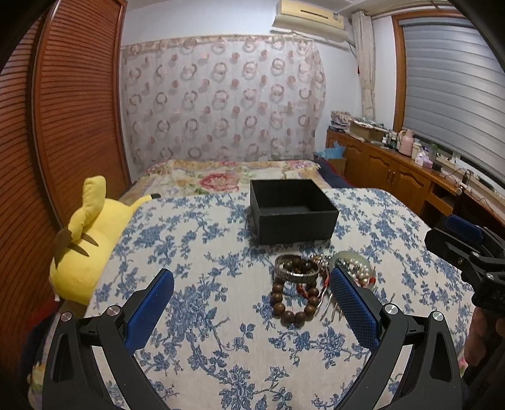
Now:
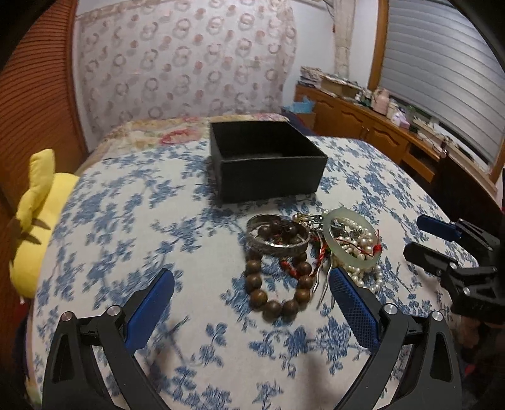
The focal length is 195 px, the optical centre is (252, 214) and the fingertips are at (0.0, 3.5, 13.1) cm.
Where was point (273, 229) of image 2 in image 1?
[294, 264]
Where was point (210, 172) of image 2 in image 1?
[250, 219]
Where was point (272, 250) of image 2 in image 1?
[291, 277]
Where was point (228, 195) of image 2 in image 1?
[263, 239]
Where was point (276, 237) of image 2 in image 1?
[296, 270]
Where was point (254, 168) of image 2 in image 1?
[283, 220]
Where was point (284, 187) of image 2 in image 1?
[306, 234]
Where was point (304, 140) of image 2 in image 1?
[323, 197]
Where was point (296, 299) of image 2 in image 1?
[305, 312]
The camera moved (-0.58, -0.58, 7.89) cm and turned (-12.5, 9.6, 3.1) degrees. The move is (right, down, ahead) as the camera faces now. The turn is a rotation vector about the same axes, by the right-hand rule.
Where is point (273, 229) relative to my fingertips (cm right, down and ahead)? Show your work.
In image 1: (294, 264)
Lens distortion: too large to triangulate
Estimated depth ≈ 18.8 cm
Right of the camera = (x - centre x) * depth / focal length = (273 - 252) * 18.8 / 195 = 2.0 cm
Down from the camera = (y - centre y) * depth / focal length = (229 - 214) * 18.8 / 195 = 1.4 cm
From the fingertips = (right, down, depth) - fingertips = (2.0, 1.4, 18.8) - (0.0, 3.5, 13.1) = (2.0, -2.1, 5.7) cm
Between the fingers? no
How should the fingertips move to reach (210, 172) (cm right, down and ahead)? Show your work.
In image 1: (250, 219)
Lens distortion: small
Corrected for the turn = (250, 219) rotated by (12.5, -9.6, -3.1) degrees = (216, 177)
Shift in x = 216 - 210 = 6 px, too small to triangulate
Estimated depth ≈ 27.0 cm
Right of the camera ≈ -6.0 cm
Down from the camera ≈ -6.1 cm
From the fingertips = (right, down, depth) - fingertips = (-6.0, -6.1, 27.0) - (0.0, 3.5, 13.1) = (-6.0, -9.6, 13.9) cm
Between the fingers? no
